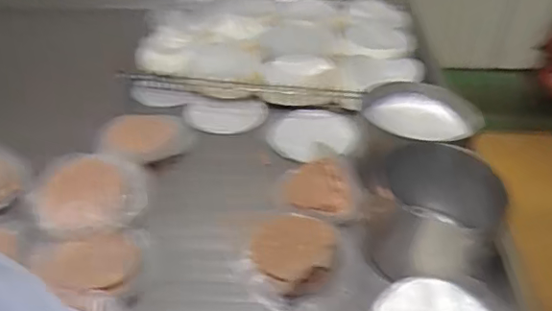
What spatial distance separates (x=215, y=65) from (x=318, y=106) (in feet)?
0.602

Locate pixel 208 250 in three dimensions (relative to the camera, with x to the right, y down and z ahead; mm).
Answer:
(-78, 110, 629)

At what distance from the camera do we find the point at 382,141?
65.6 cm

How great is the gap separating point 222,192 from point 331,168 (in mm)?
146

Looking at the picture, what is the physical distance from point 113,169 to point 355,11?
2.169 ft

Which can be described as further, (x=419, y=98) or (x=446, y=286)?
(x=419, y=98)

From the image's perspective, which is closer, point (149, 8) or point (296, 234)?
point (296, 234)

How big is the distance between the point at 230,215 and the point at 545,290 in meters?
1.282

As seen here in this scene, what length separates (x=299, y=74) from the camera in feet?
3.023

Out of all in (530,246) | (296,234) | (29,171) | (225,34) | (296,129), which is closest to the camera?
(296,234)

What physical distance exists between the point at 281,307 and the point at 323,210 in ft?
0.468

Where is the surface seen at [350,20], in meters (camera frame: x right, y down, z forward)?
(0.143, -0.258, 1.029)

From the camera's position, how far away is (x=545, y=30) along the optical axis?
2.369 meters

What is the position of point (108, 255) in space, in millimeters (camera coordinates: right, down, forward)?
(-182, 109, 586)

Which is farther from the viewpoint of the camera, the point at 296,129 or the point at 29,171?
the point at 296,129

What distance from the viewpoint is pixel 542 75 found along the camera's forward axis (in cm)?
216.7

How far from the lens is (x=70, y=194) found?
2.105 feet

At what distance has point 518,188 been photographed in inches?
66.13

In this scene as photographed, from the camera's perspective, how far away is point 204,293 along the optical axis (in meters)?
0.590

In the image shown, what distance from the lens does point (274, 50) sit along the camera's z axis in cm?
98.5

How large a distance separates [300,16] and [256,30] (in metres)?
0.127

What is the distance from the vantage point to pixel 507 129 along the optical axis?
210.7 centimetres

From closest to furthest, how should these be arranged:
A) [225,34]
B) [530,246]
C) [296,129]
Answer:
[296,129]
[225,34]
[530,246]
